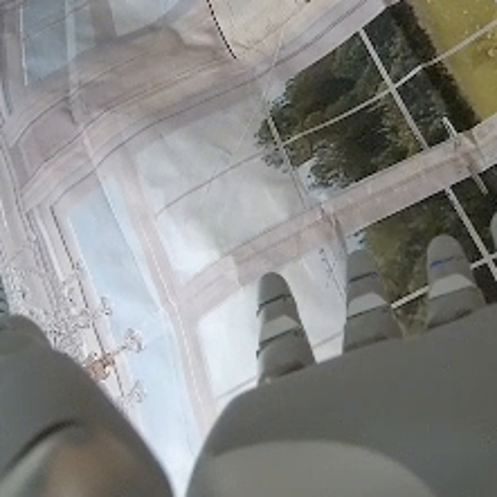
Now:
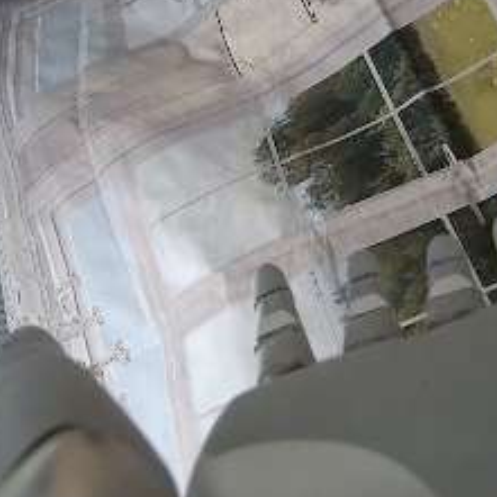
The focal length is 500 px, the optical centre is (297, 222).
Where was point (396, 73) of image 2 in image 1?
[393, 49]
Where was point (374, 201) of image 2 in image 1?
[378, 177]
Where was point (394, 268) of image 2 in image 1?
[402, 242]
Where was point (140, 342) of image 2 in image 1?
[152, 330]
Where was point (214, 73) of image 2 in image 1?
[208, 57]
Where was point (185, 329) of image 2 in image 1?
[197, 314]
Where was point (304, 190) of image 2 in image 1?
[308, 169]
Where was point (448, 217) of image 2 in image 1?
[452, 188]
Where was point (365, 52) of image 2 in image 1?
[360, 30]
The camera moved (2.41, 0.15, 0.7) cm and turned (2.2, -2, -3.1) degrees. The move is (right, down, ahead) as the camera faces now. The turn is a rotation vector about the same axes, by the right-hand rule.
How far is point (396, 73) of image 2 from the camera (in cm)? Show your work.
Same point in image 1: (393, 49)
Lens distortion: small, but non-square pixels can throw off triangulation
Estimated depth ≈ 52.5 cm
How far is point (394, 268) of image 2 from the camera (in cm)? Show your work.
Same point in image 1: (402, 242)
Lens distortion: small
Without the rotation = (402, 242) rotated by (-2.2, 2, 3.1) degrees = (419, 268)
Shift in x = 419 − 394 = 25 px
Pixels from centre = 419 − 297 = 122 px
Depth = (focal length × move right − pixels from centre × move ahead) / shift = (500 × 2.41 − 122 × 0.7) / 25 = (1205 − 85.4) / 25 = 1119.6 / 25 = 44.8 cm
